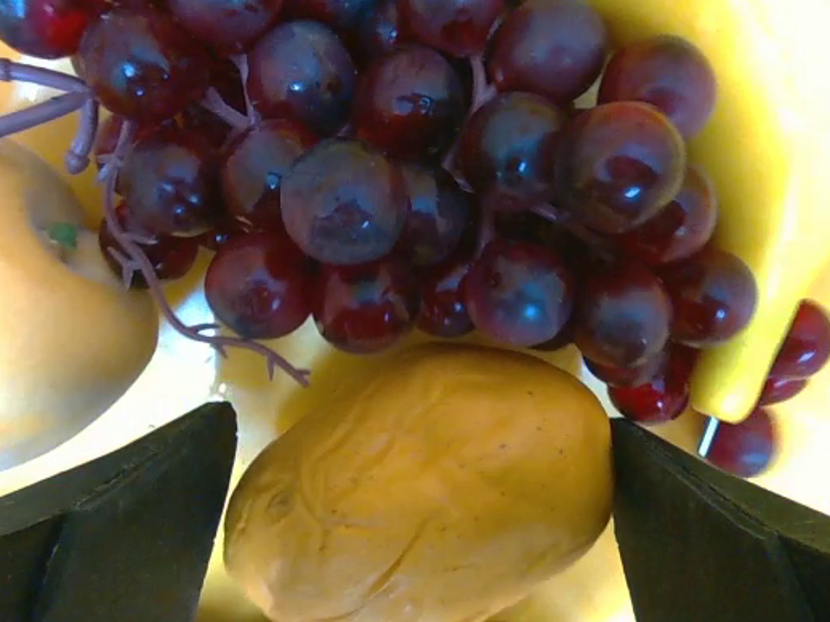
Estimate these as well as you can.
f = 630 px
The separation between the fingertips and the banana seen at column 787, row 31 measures 10 centimetres.
